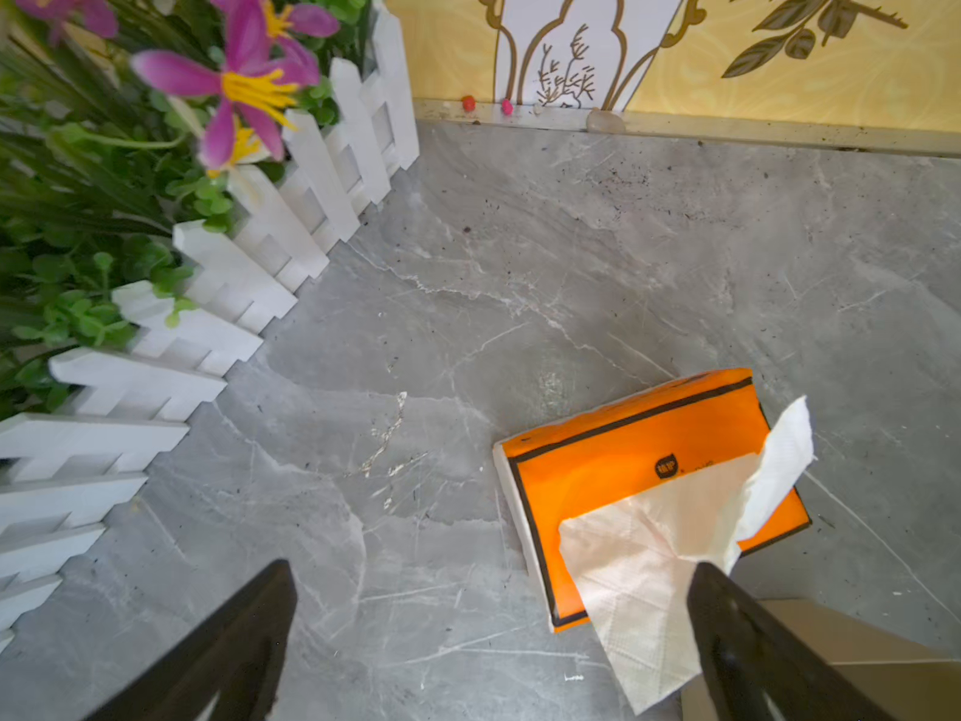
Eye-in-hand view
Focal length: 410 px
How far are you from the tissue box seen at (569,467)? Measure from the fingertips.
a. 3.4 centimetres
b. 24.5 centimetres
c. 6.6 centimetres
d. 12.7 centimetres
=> d. 12.7 centimetres
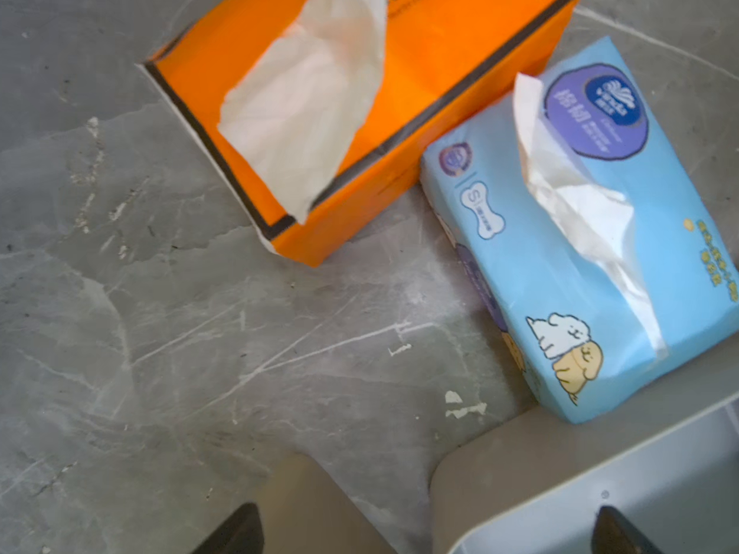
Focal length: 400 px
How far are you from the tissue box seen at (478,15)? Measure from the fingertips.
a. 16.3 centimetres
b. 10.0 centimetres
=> a. 16.3 centimetres
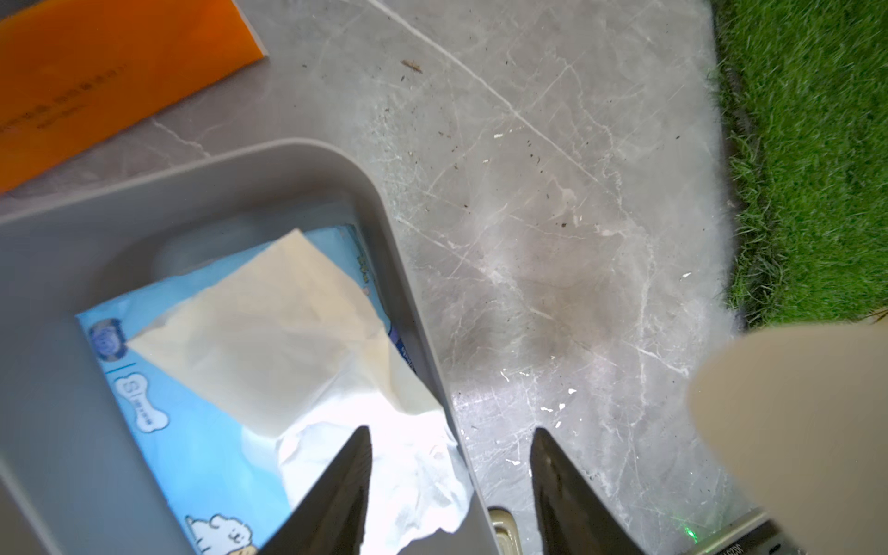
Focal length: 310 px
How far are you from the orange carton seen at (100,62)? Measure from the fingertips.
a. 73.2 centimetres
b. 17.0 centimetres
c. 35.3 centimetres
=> b. 17.0 centimetres
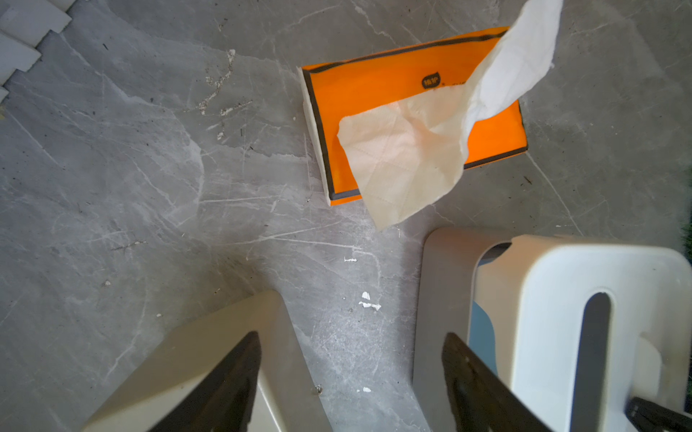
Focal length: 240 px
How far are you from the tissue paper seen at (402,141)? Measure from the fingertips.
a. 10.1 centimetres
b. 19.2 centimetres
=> a. 10.1 centimetres
